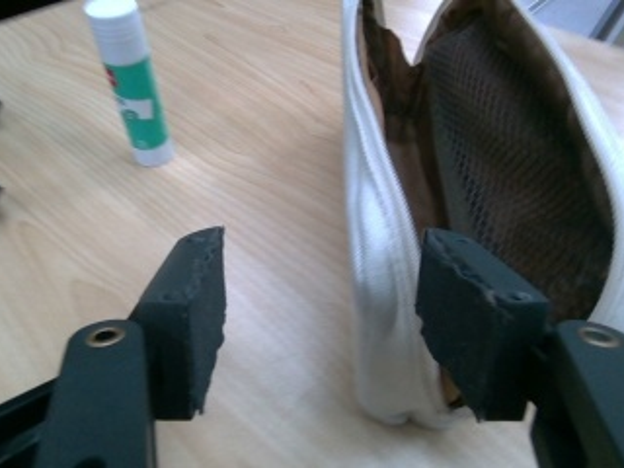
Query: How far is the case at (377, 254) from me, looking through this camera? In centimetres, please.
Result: Roughly 9.5 cm from the viewpoint.
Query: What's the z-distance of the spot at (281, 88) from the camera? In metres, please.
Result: I'd estimate 0.333 m.
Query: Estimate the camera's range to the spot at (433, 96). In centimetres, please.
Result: About 22.9 cm.
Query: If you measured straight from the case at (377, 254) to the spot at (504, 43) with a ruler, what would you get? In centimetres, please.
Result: About 14.1 cm apart.
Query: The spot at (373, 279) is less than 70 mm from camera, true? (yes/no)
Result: No.
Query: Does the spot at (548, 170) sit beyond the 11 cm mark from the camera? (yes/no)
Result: Yes.
